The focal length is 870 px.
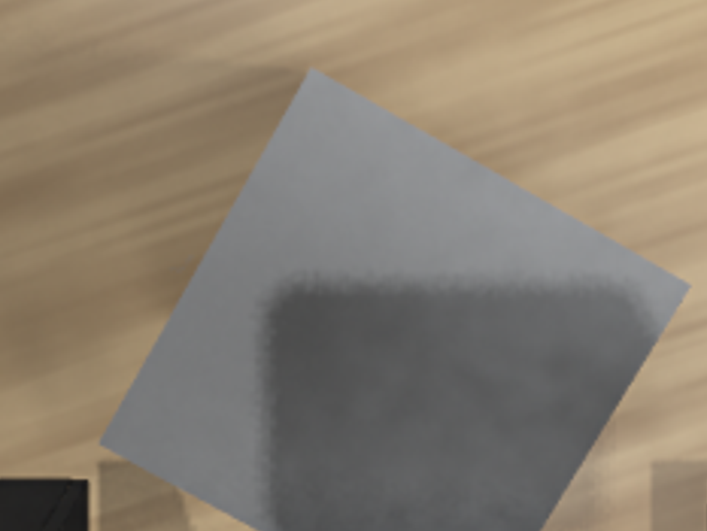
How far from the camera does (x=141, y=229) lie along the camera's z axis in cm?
13.3

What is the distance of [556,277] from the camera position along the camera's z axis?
91mm

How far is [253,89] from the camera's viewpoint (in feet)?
0.424

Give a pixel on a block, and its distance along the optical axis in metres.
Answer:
(392,359), 0.092 metres

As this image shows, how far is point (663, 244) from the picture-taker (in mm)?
136

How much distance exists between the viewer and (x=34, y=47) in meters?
0.127

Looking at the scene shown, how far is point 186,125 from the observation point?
130 millimetres

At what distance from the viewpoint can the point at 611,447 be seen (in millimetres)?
143
